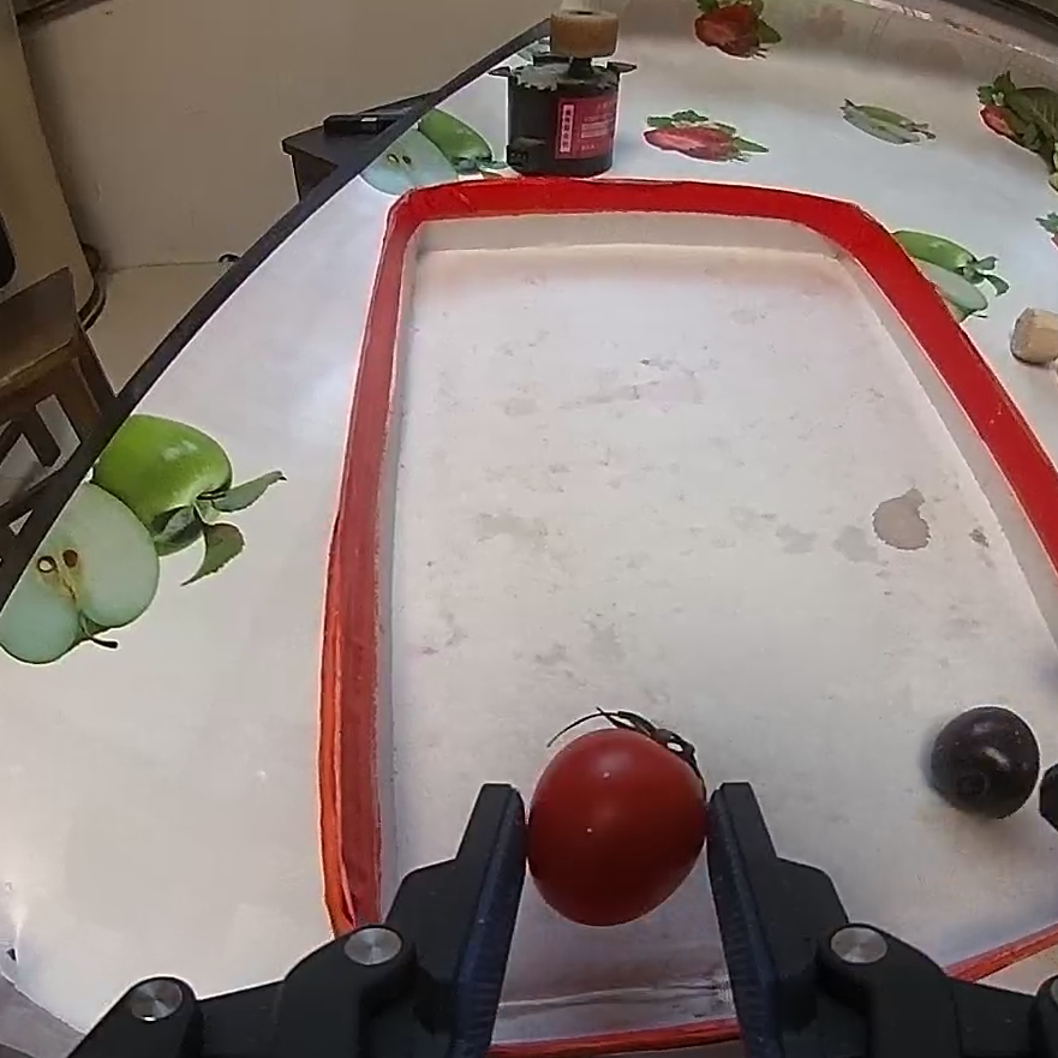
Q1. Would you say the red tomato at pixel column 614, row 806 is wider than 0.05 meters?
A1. No.

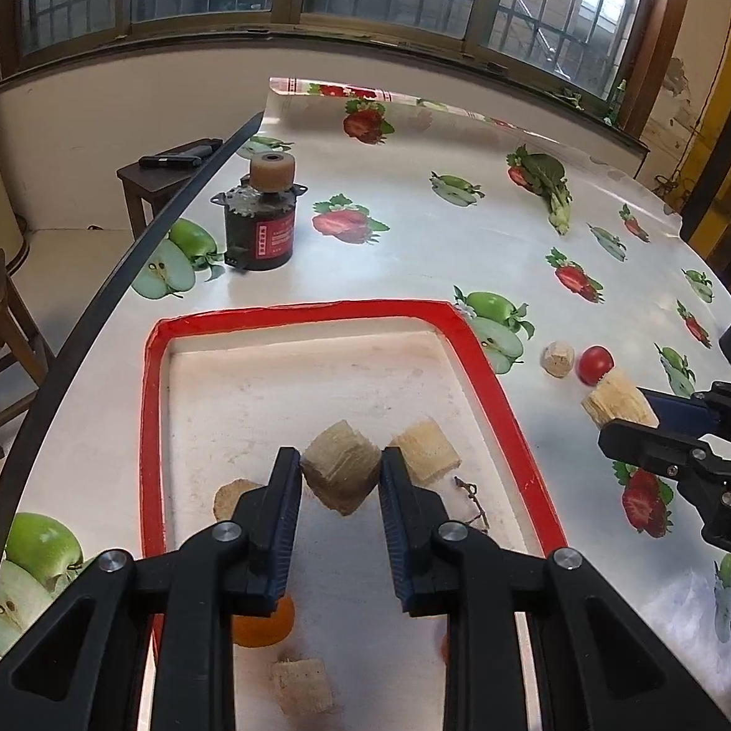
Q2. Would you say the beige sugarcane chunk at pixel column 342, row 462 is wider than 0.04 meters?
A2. No.

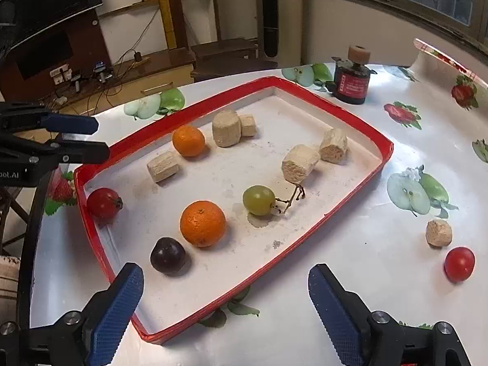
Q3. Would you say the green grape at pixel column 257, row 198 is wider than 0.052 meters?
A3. No.

